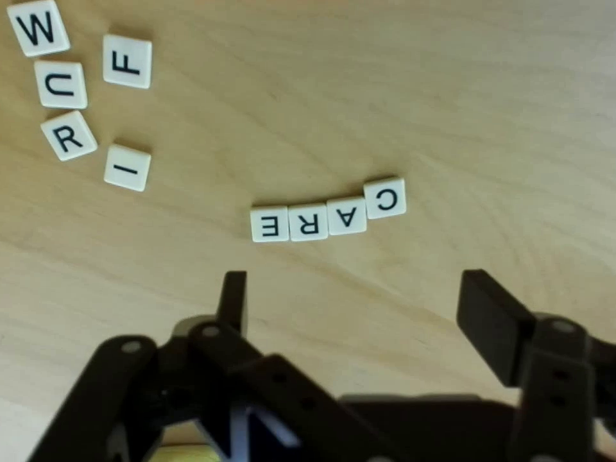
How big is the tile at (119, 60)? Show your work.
True size ≈ 2.0 cm
Edge pixels: (102, 60), (150, 62)
Size in pixels = √((150 - 102)² + (62 - 60)²) = 48 px
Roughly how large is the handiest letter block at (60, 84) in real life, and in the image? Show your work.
True size ≈ 2.0 cm
Edge pixels: (38, 84), (85, 84)
Size in pixels = 85 - 38 = 47 px
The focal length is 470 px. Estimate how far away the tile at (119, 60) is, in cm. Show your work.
Distance from the camera = focal length × true size / size in pixels = 470 × 2.0 / 48 = 19.6 cm
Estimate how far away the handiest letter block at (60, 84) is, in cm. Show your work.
Distance from the camera = focal length × true size / size in pixels = 470 × 2.0 / 47 = 20.0 cm
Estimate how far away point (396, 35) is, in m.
0.19
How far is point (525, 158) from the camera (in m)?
0.22
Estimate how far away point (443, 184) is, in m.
0.23
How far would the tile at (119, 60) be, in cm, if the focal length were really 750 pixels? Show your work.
Distance from the camera = focal length × true size / size in pixels = 750 × 2.0 / 48 = 31.2 cm
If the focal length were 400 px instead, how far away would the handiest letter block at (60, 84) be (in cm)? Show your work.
Distance from the camera = focal length × true size / size in pixels = 400 × 2.0 / 47 = 17.0 cm
